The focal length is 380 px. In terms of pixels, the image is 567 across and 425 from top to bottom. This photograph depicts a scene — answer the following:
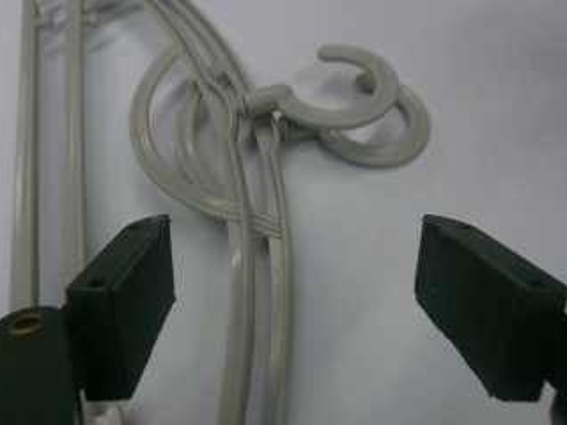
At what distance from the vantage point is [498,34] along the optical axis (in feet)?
0.817

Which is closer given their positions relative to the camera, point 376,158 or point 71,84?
point 376,158

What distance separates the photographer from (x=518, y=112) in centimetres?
21.6

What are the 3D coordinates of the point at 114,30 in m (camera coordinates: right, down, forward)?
(-0.113, -0.122, 0.249)

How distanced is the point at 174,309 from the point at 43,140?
0.407 ft

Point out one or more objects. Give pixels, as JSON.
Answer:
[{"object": "hangers", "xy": [248, 257]}]

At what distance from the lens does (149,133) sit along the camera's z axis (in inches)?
7.61

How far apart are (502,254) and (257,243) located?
108mm

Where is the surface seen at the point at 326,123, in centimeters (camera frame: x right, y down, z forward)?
(2.0, -4.2, 18.1)

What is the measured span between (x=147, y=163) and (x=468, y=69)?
192 mm

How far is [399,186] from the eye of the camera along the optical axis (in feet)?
0.624

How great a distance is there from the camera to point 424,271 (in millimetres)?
101

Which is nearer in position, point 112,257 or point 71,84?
point 112,257

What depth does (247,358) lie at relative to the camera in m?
0.146

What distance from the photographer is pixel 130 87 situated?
22.2 centimetres

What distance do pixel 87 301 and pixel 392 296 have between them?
0.127m

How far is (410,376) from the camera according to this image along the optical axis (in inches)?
5.80

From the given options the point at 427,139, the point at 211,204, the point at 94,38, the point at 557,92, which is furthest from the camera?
the point at 94,38
